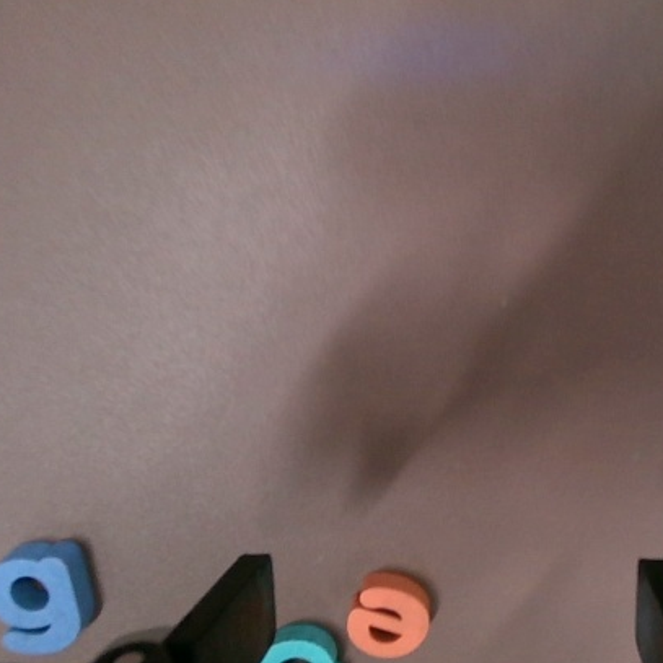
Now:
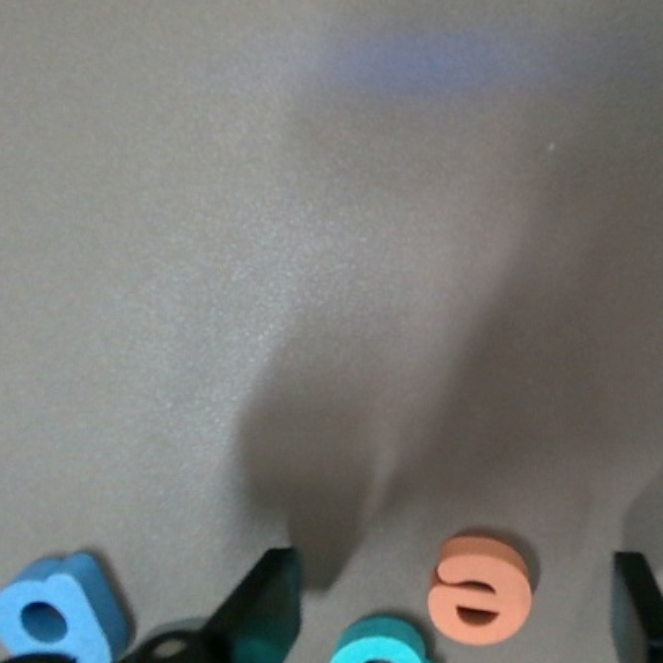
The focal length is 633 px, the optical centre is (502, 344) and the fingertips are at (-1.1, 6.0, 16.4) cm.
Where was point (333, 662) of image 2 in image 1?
[262, 655]
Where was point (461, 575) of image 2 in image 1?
[377, 603]
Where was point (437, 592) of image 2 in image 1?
[356, 613]
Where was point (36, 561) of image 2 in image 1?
[31, 542]
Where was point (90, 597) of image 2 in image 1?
[72, 577]
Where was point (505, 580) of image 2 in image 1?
[410, 610]
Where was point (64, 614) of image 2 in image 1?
[48, 589]
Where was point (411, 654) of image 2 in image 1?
[326, 656]
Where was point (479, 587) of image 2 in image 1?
[389, 613]
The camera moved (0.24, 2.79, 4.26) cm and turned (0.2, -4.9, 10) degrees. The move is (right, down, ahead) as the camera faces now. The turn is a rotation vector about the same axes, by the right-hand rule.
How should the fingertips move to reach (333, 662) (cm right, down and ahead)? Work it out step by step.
Same point in image 1: (262, 655)
Lens distortion: small
With the camera's turn undone = (262, 655) rotated by (-0.2, 4.9, -10) degrees = (377, 682)
Disparity in x = 377 − 333 = 44 px
Pixels from centre = 377 − 502 = -125 px
Depth = (focal length × move right − pixels from centre × move ahead) / disparity = (633 × 0.24 − (-125) × 4.26) / 44 = (151.92 − (-532.5)) / 44 = 684.42 / 44 = 15.6 cm
Right of the camera = (x − centre x) × depth / focal length = (333 − 502) × 15.6 / 633 = -4.2 cm
Down from the camera = (y − centre y) × depth / focal length = (662 − 344) × 15.6 / 633 = 7.8 cm
Offset = (right, down, depth) − fingertips = (-4.2, 7.8, 15.6) − (-1.1, 6.0, 16.4) = (-3.1, 1.8, -0.8) cm
Between the fingers? maybe
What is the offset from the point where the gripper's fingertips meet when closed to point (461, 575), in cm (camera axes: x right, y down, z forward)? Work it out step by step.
Same point in image 1: (377, 603)
Lens distortion: small
With the camera's turn undone = (377, 603) rotated by (-0.2, 4.9, -10) degrees = (478, 616)
Disparity in y = 616 − 575 = 41 px
Pixels from centre = 616 − 344 = 272 px
Depth = (focal length × move down − pixels from centre × move ahead) / disparity = (633 × 2.79 − 272 × 4.26) / 41 = (1766.07 − 1158.72) / 41 = 607.35 / 41 = 14.8 cm
Right of the camera = (x − centre x) × depth / focal length = (461 − 502) × 14.8 / 633 = -1.0 cm
Down from the camera = (y − centre y) × depth / focal length = (575 − 344) × 14.8 / 633 = 5.4 cm
Offset = (right, down, depth) − fingertips = (-1.0, 5.4, 14.8) − (-1.1, 6.0, 16.4) = (0.1, -0.6, -1.6) cm
Between the fingers? yes
